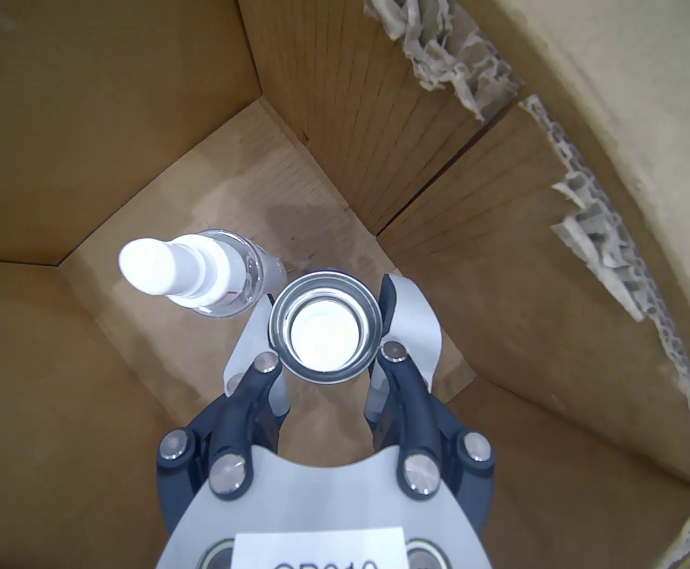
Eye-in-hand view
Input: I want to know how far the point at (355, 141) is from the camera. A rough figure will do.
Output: 12 cm
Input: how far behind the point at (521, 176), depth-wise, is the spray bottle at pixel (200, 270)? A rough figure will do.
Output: 2 cm
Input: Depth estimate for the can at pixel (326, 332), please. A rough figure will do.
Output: 9 cm
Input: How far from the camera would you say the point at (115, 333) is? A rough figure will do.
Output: 20 cm
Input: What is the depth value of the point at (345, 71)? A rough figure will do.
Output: 9 cm
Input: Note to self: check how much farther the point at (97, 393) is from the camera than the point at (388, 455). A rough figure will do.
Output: 11 cm
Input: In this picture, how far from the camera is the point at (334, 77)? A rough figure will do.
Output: 10 cm
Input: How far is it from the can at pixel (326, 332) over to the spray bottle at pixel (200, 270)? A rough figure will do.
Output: 5 cm
